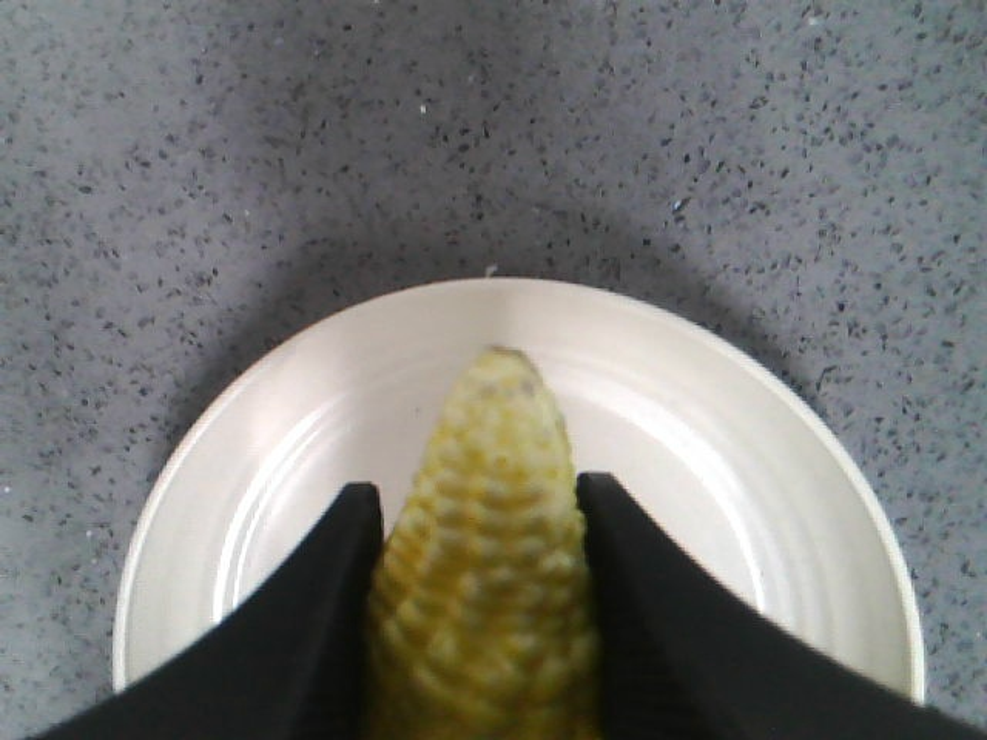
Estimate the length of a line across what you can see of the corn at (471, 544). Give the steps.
Real size ≈ 2.4 cm
Edge pixels: (386, 544), (582, 544)
Apparent size = 582 − 386 = 196 px
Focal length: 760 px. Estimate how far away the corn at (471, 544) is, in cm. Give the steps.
Depth = focal length × real size ÷ apparent size = 760 × 2.4 ÷ 196 = 9.3 cm
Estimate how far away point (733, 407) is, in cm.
18.5
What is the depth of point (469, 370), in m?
0.10
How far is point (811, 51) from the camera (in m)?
0.20
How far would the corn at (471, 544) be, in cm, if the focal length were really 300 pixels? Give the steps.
Depth = focal length × real size ÷ apparent size = 300 × 2.4 ÷ 196 = 3.7 cm
